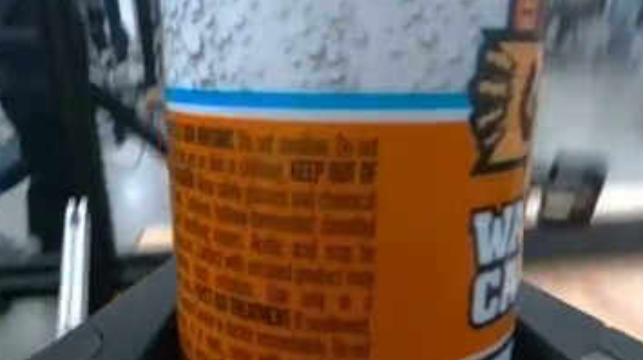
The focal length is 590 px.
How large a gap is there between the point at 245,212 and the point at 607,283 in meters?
0.64

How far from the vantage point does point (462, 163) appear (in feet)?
0.20

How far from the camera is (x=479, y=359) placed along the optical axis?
69 mm

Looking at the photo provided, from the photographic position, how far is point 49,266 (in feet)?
2.18

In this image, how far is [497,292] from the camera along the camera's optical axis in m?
0.07

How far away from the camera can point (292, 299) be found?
0.205ft

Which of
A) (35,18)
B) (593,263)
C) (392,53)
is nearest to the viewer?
(392,53)

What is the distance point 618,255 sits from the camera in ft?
2.22

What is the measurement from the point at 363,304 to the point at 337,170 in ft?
0.05

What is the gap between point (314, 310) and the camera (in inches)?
2.45

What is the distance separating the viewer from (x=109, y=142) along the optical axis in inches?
23.12

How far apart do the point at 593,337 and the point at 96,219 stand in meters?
0.59

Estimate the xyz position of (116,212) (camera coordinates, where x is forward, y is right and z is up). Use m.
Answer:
(0.618, -0.222, -0.035)

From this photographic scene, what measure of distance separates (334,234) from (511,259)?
0.02m

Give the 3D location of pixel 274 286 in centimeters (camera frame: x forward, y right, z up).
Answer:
(6.3, -0.5, -1.1)

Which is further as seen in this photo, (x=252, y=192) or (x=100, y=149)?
(x=100, y=149)

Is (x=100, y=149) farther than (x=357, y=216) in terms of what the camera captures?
Yes

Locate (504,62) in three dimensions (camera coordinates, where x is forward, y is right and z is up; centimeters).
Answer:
(6.2, 1.8, 1.2)

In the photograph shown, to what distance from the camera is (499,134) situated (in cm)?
6.4

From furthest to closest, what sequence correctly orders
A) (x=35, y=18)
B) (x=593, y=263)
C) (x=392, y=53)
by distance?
(x=593, y=263), (x=35, y=18), (x=392, y=53)

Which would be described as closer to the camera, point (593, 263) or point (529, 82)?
point (529, 82)

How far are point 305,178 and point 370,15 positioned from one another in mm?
17
